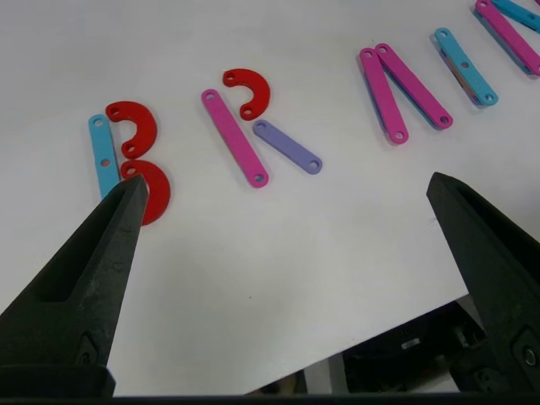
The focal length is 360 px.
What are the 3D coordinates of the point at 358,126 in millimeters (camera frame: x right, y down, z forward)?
(96, -82, 393)

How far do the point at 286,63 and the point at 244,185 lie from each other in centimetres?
16.3

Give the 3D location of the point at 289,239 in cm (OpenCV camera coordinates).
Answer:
(1.9, 3.5, 34.6)

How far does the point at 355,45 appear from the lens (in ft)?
1.427

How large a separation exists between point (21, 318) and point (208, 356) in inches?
10.18

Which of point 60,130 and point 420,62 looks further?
point 420,62

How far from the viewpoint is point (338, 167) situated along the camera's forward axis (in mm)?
375

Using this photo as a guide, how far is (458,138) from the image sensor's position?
39.1 centimetres

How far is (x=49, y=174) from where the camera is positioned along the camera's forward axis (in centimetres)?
36.5

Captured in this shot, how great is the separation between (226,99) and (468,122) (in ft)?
0.873

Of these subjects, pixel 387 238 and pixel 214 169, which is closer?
pixel 387 238

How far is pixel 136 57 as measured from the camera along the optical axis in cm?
42.3

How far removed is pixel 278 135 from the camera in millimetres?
382

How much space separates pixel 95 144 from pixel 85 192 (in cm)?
5.0

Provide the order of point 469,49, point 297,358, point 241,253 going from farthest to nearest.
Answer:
point 469,49 → point 241,253 → point 297,358

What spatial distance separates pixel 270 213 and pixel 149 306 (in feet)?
0.457

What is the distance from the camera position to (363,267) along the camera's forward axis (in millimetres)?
338

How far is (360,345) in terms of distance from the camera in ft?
1.066

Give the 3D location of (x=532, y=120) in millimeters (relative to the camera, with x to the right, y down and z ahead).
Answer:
(289, -90, 401)

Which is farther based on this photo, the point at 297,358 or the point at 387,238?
the point at 387,238

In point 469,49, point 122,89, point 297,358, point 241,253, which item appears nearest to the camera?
point 297,358

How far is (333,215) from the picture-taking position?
355mm

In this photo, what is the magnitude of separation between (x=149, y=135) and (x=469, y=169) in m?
0.334
